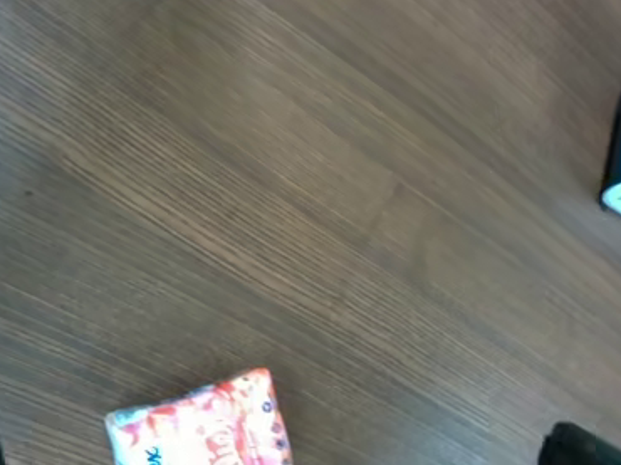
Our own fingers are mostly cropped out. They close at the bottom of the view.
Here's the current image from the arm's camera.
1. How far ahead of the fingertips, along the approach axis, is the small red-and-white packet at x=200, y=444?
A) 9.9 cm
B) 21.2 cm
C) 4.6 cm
A
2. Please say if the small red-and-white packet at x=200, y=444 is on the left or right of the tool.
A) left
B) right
A
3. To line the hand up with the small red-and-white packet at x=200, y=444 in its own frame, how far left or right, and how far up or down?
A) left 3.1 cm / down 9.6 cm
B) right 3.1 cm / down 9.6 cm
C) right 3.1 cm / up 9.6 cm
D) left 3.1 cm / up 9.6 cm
A
